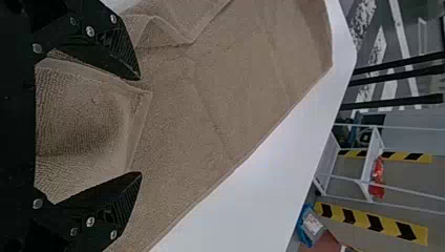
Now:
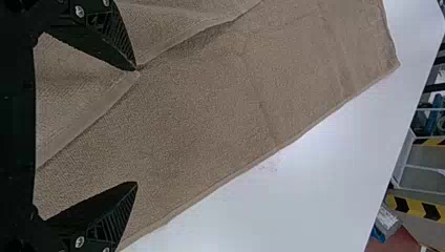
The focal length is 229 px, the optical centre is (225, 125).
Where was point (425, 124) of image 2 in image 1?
[347, 137]
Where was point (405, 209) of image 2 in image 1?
[329, 214]
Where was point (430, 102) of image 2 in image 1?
[352, 118]
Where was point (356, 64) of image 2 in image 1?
[269, 89]
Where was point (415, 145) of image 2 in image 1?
[339, 156]
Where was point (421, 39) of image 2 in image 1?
[336, 66]
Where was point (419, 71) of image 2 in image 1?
[333, 97]
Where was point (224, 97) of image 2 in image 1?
[75, 130]
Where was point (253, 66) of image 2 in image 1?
[129, 89]
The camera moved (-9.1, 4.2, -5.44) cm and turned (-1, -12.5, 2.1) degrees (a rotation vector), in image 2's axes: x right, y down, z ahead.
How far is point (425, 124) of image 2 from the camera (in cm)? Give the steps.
Same point in image 1: (347, 137)
Lens distortion: small
Without the rotation = (347, 137) rotated by (1, 12.5, -2.1) degrees = (421, 128)
Parallax in x = 421 - 425 = -4 px, too small to triangulate
Estimated depth ≈ 214.8 cm
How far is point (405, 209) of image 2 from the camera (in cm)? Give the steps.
Same point in image 1: (329, 214)
Lens distortion: small
Without the rotation = (329, 214) rotated by (1, 12.5, -2.1) degrees = (400, 216)
Parallax in y = 216 - 209 = 7 px, too small to triangulate
Estimated depth ≈ 184.0 cm
